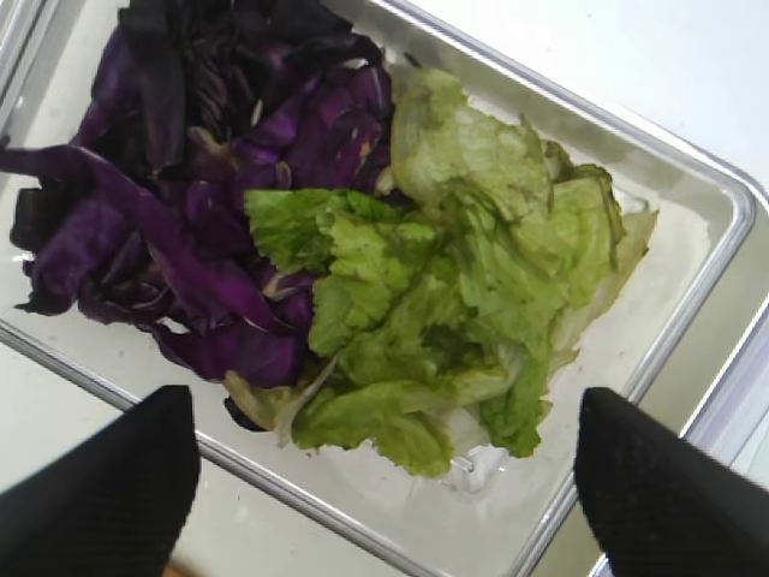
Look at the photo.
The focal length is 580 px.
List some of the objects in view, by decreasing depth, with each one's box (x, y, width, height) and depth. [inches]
1. metal tray: [0, 0, 769, 577], 7.8 in
2. purple cabbage: [0, 0, 394, 387], 7.1 in
3. green lettuce: [246, 69, 410, 407], 6.3 in

